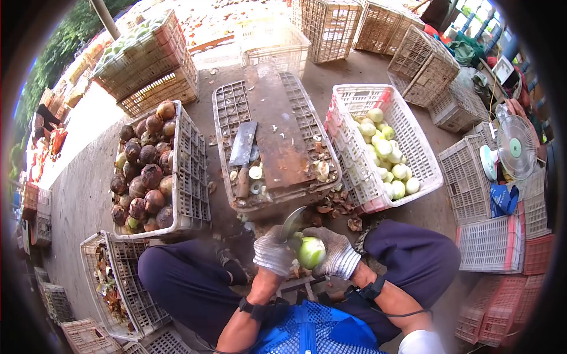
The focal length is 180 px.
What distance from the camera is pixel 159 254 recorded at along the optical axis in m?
0.275

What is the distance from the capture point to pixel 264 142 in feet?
1.765

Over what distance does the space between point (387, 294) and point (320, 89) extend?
1.073 m

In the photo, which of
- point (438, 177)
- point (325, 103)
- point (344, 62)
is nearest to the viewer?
point (438, 177)

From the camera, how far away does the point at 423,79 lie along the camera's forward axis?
28.40 inches

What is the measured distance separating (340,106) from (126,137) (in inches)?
35.40

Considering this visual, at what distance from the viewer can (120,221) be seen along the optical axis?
1.480 ft

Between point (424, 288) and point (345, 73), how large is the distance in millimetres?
1278

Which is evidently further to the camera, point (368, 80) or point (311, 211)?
point (368, 80)

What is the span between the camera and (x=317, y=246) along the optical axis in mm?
362

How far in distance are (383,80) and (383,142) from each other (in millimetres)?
737

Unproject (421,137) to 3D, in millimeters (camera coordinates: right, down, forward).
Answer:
(599, -213, 594)

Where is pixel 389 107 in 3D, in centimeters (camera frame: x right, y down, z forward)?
(53.4, -39.4, 73.0)

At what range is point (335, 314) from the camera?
1.090ft

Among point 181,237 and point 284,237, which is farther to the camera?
point 181,237

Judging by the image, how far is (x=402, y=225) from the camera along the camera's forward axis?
494mm

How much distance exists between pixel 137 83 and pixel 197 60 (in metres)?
0.582

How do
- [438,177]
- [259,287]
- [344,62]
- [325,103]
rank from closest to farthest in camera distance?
1. [259,287]
2. [438,177]
3. [325,103]
4. [344,62]

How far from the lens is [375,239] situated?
588 mm

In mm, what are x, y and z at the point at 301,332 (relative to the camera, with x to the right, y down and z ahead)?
(32, 245, 232)

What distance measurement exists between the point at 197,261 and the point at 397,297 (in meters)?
0.473

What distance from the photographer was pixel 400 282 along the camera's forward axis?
11.94 inches

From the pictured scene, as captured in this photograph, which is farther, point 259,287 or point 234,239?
point 234,239
